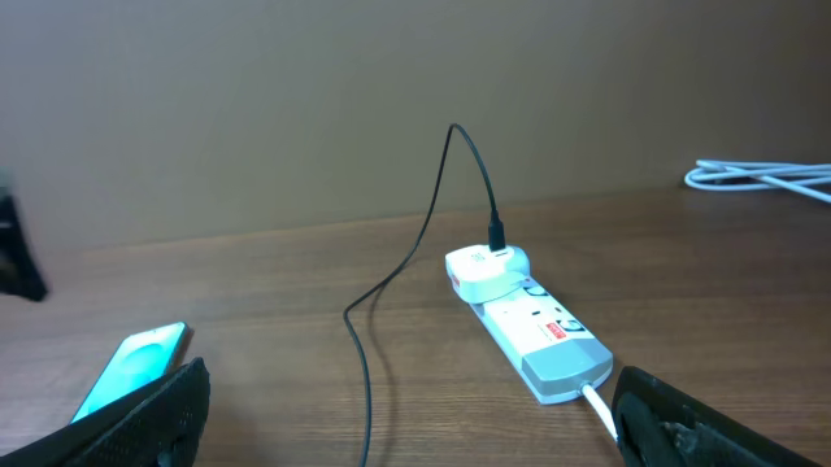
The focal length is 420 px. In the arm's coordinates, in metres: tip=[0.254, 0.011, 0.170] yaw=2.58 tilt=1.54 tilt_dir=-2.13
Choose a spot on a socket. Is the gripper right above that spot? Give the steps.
Socket: pixel (535, 328)
Going straight down, the gripper lands: below the picture
Offset right in the picture ≈ 0.075 m
Offset up in the picture ≈ 0.196 m
Picture right, in the arm's axes = (cos(yaw), sin(yaw)) = (cos(2.58), sin(2.58)) = (-0.846, 0.533)
Picture up, in the arm's axes = (-sin(yaw), cos(yaw)) = (-0.533, -0.846)
Move = offset right × picture right + offset up × picture up = 0.075 × (-0.846, 0.533) + 0.196 × (-0.533, -0.846) = (-0.168, -0.126) m
Target = tip + move = (0.254, 0.011) + (-0.168, -0.126) = (0.086, -0.115) m
Distance to move = √((-0.168)² + (-0.126)²) = 0.210 m
Lined up (within 0.02 m)? 0.210 ≥ 0.02, so no
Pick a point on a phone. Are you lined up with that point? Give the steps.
Phone: pixel (131, 370)
Going straight down, the gripper lands: below the picture
Offset right in the picture ≈ -0.295 m
Offset up in the picture ≈ 0.223 m
Picture right, in the arm's axes = (cos(yaw), sin(yaw)) = (cos(2.58), sin(2.58)) = (-0.846, 0.533)
Picture up, in the arm's axes = (-sin(yaw), cos(yaw)) = (-0.533, -0.846)
Move = offset right × picture right + offset up × picture up = -0.295 × (-0.846, 0.533) + 0.223 × (-0.533, -0.846) = (0.131, -0.346) m
Target = tip + move = (0.254, 0.011) + (0.131, -0.346) = (0.385, -0.335) m
Distance to move = √(0.131² + (-0.346)²) = 0.370 m
Lined up (within 0.02 m)? 0.370 ≥ 0.02, so no
